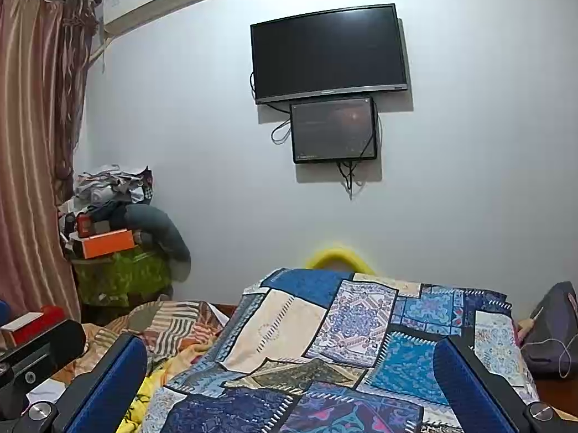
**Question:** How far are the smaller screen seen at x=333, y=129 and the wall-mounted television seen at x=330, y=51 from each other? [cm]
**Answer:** Approximately 38.0 cm.

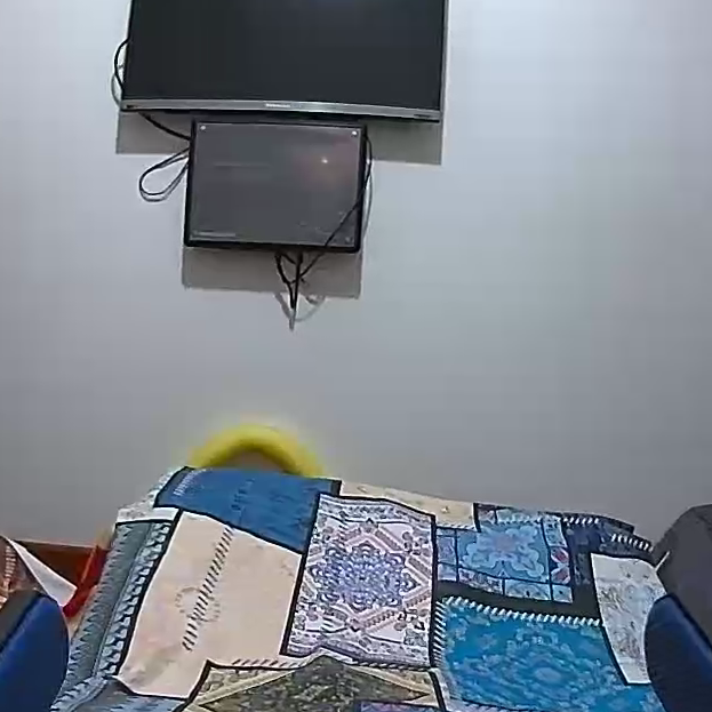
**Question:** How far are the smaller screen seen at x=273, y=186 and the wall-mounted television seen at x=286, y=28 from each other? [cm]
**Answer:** Approximately 37.5 cm.

